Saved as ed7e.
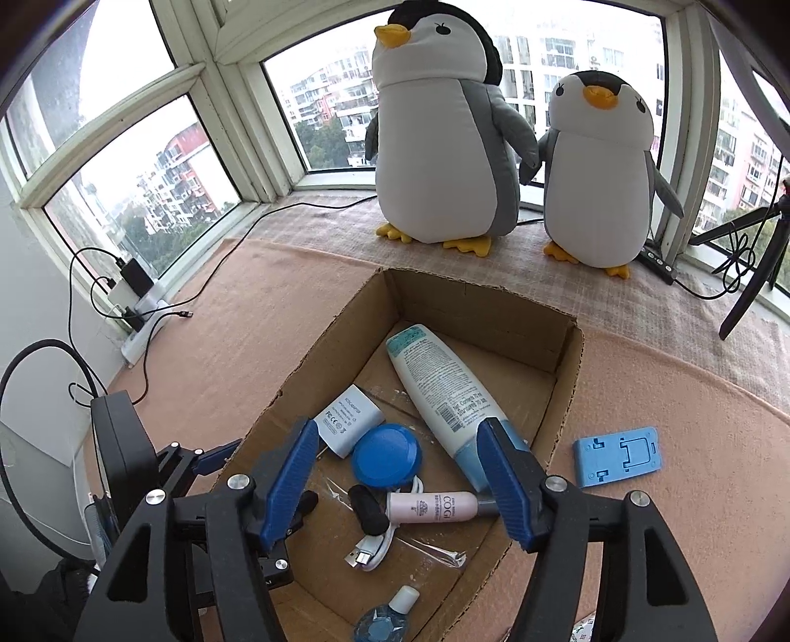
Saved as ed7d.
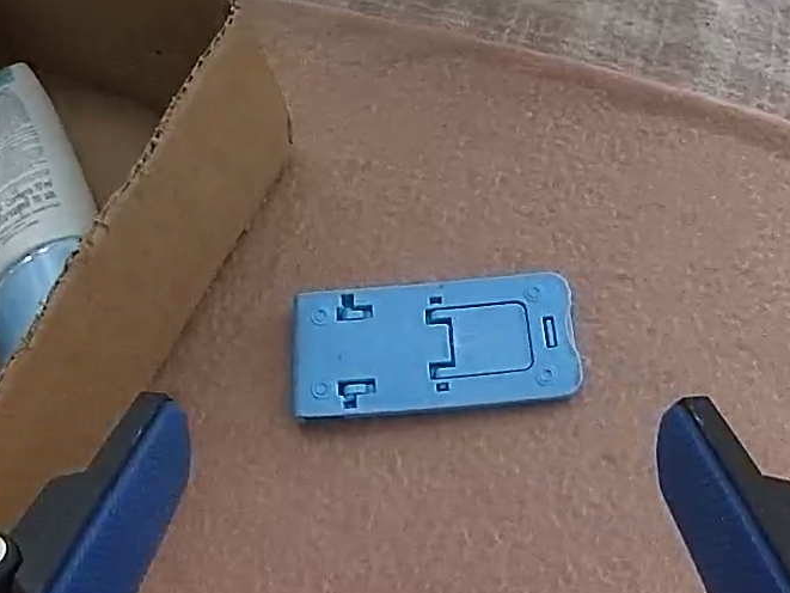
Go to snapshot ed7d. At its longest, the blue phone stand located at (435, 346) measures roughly 3.0 in.
